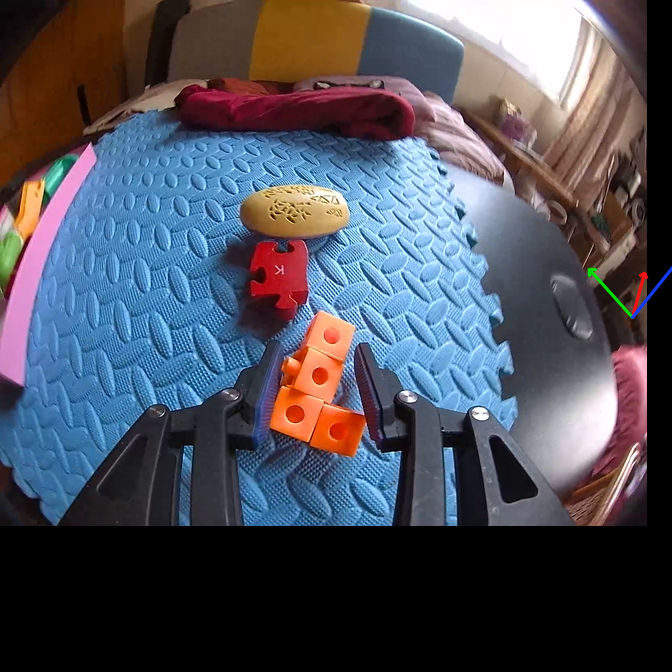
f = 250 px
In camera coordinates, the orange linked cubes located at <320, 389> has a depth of 3.9 inches.
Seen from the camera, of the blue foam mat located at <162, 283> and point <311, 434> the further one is the blue foam mat located at <162, 283>.
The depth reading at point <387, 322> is 5.8 inches.
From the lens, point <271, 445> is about 3.9 inches away.
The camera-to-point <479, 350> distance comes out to 5.8 inches.
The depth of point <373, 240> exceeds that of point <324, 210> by 1.0 inches.
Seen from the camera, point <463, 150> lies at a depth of 15.5 inches.
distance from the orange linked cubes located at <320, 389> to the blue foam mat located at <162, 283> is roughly 4.5 inches
